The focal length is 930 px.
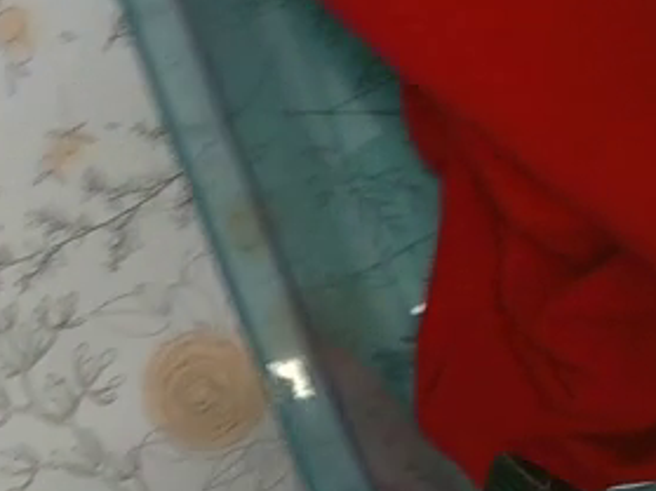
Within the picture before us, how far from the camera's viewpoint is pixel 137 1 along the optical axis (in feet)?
0.71

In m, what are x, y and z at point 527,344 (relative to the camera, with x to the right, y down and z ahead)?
(0.050, 0.025, 0.237)

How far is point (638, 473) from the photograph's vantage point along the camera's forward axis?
0.24m

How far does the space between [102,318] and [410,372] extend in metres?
0.10

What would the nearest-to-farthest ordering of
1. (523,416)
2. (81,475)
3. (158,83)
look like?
(158,83) → (523,416) → (81,475)

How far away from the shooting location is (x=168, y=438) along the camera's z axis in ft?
0.94

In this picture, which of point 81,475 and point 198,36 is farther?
point 81,475

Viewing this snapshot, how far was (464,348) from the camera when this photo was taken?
0.25 meters

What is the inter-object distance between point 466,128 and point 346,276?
0.253 feet

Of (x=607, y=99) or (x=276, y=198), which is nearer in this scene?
(x=607, y=99)

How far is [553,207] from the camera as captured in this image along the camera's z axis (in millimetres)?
220

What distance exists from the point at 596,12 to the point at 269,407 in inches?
5.95

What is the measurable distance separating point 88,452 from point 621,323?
0.17m

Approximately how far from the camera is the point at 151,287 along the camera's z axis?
0.29 metres

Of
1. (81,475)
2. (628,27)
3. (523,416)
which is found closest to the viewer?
(628,27)

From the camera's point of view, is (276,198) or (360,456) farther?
(276,198)

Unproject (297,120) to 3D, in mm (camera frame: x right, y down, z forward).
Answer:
(-10, -38, 296)

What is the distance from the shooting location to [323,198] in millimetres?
292

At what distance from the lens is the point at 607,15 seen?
190 millimetres

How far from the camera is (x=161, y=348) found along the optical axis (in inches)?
11.49

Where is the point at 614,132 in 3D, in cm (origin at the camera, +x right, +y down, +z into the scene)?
(5.6, -2.1, 19.1)

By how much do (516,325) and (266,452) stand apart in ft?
0.30

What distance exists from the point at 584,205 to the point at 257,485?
0.460 feet
